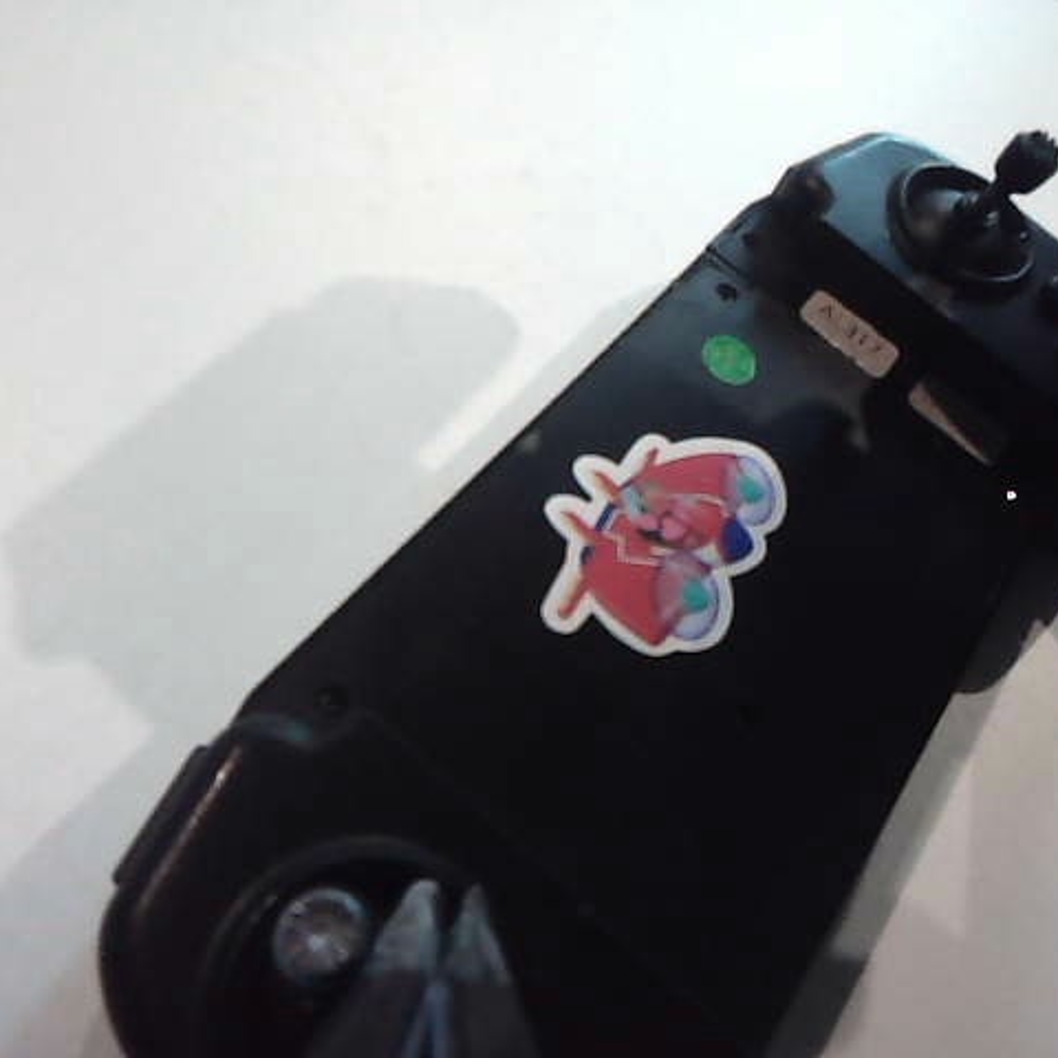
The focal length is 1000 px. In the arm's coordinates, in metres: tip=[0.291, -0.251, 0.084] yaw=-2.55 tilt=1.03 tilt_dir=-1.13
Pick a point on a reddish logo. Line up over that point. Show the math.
Reddish logo: pixel (673, 519)
Where the gripper would land: (374, 982)
Offset right in the picture ≈ 0.038 m
Offset up in the picture ≈ 0.067 m
Picture right, in the arm's axes = (cos(yaw), sin(yaw)) = (cos(-2.55), sin(-2.55)) = (-0.830, -0.558)
Picture up, in the arm's axes = (-sin(yaw), cos(yaw)) = (0.558, -0.830)
Move = offset right × picture right + offset up × picture up = 0.038 × (-0.830, -0.558) + 0.067 × (0.558, -0.830) = (0.006, -0.077) m
New position = tip + move = (0.291, -0.251) + (0.006, -0.077) = (0.297, -0.328) m
Length of the move = √(0.006² + (-0.077)²) = 0.077 m
Lined up to begin with (within 0.02 m)? 0.077 ≥ 0.02, so no
